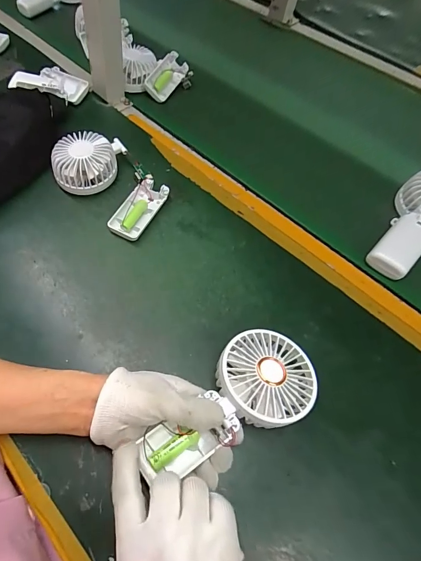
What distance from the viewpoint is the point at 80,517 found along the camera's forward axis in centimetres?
28.7

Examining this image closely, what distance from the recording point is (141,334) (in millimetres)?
375

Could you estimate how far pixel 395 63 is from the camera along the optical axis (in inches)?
27.86

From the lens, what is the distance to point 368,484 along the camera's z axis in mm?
342

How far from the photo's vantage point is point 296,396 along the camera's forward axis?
1.070 feet

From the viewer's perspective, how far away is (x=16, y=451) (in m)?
0.299

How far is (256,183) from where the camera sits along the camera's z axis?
0.543 meters

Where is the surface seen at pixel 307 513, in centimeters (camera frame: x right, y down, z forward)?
(7.9, 20.7, 32.4)

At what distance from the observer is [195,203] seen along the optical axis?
474 millimetres

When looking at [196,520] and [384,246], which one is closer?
[196,520]

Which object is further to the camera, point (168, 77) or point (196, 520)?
point (168, 77)

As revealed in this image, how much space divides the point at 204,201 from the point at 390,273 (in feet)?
0.796

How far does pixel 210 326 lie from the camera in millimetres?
393

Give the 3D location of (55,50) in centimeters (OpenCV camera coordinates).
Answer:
(-29.8, -43.6, 60.6)

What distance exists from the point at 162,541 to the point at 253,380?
0.149 meters

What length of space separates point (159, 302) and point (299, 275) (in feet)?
0.581

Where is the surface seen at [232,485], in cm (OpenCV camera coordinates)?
(1.6, 19.1, 32.6)

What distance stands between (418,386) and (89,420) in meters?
0.333

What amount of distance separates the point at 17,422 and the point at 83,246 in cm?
21.9

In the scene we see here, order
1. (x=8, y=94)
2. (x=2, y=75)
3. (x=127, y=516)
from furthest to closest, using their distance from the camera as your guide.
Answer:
(x=2, y=75) → (x=8, y=94) → (x=127, y=516)

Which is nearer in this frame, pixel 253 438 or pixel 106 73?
pixel 253 438

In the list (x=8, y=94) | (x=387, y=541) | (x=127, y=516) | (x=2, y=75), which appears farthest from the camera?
(x=2, y=75)

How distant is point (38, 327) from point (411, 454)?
0.396 meters
